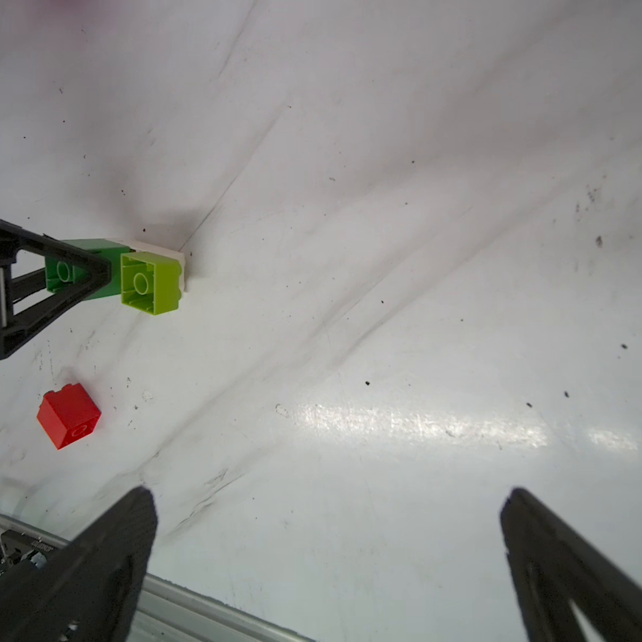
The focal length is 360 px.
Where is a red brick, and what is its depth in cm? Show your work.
Pixel: (69, 415)
Edge pixels: (52, 391), (83, 437)
Span in pixels = √((83 - 52)² + (437 - 391)²) = 55 px
Physical span ≈ 4.9 cm
Depth = focal length · physical span / span in pixels = 360 · 4.9 / 55 = 32.1 cm
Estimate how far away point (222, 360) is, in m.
0.265
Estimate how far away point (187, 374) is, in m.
0.285
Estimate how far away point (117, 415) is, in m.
0.336
